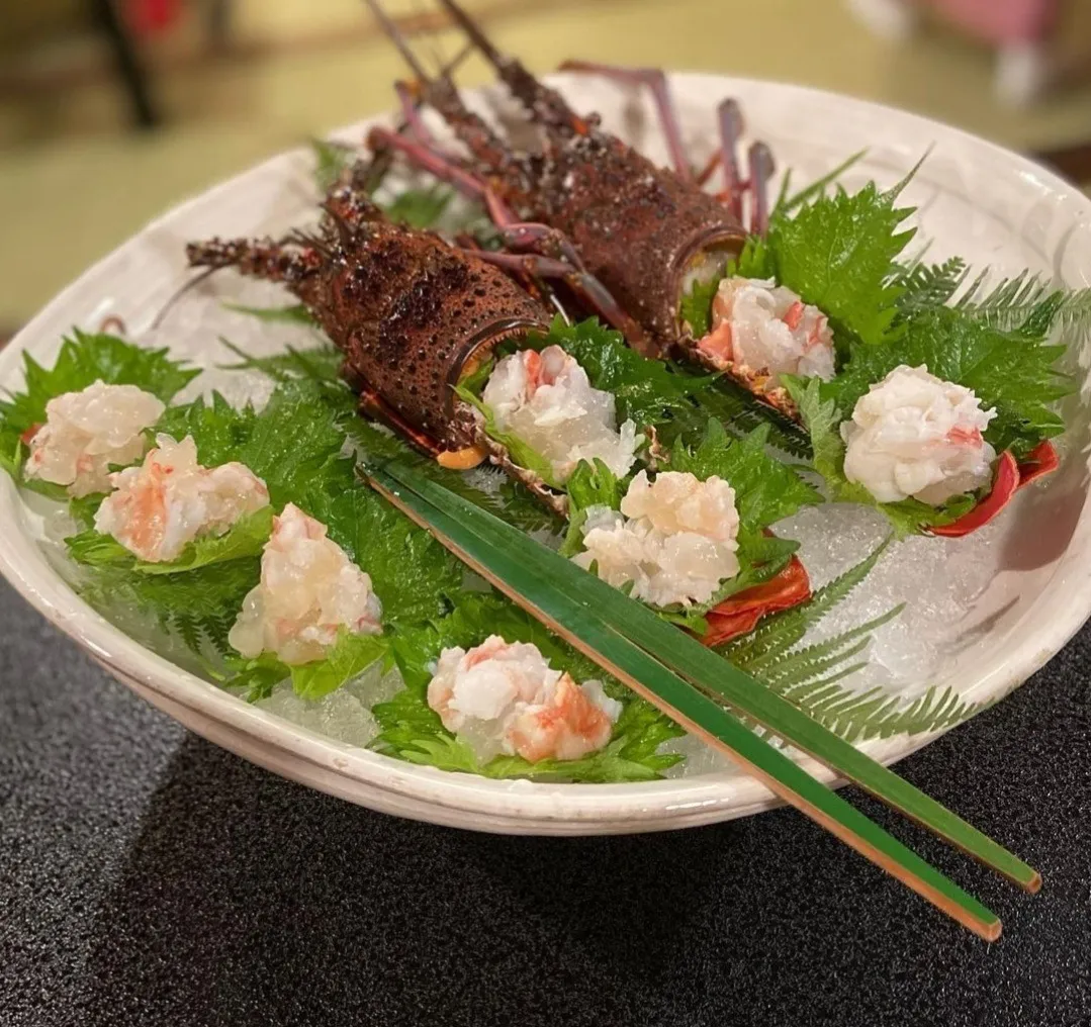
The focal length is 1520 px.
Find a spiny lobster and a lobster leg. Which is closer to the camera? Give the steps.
Spiny lobster: pixel (427, 343), depth ≈ 49.5 cm
Lobster leg: pixel (432, 164), depth ≈ 60.4 cm
Comparison: 49.5 < 60.4
Closer to the camera: spiny lobster
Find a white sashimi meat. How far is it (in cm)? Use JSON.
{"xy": [520, 703], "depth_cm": 40.4}
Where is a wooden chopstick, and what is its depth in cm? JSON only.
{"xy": [735, 687], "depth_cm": 39.0}
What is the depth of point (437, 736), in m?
0.41
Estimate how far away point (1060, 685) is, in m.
0.46
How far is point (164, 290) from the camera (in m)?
0.59
